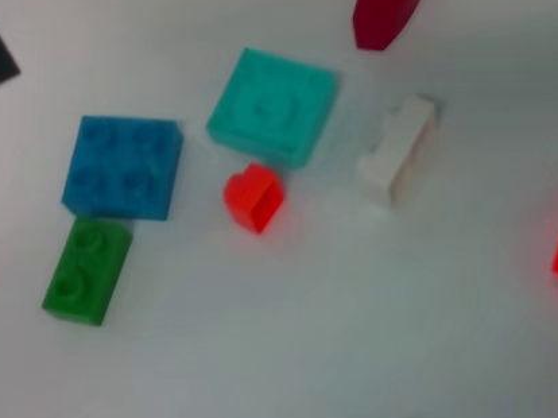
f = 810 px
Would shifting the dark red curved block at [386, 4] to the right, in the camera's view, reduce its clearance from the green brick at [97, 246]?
no
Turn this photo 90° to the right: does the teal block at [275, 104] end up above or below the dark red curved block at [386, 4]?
above
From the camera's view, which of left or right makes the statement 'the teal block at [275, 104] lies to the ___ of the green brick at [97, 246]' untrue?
left
